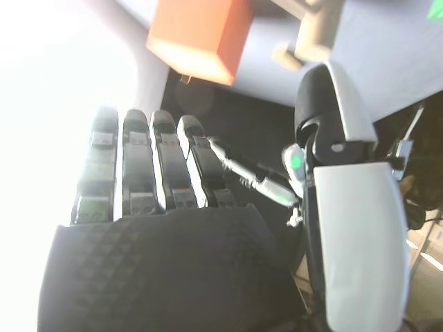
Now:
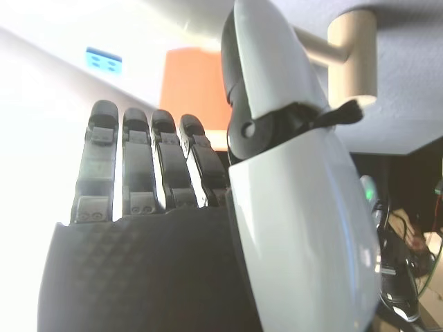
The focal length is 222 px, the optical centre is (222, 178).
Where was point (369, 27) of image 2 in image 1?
out of view
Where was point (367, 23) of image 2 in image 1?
out of view
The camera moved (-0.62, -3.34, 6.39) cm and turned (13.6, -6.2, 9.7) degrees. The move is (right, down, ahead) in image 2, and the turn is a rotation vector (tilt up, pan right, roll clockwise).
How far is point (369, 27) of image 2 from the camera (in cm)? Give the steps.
In image 1: out of view, so can't triangulate
Depth ~ 17.1 cm
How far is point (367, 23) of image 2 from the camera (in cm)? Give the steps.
In image 1: out of view, so can't triangulate
Depth ~ 17.0 cm
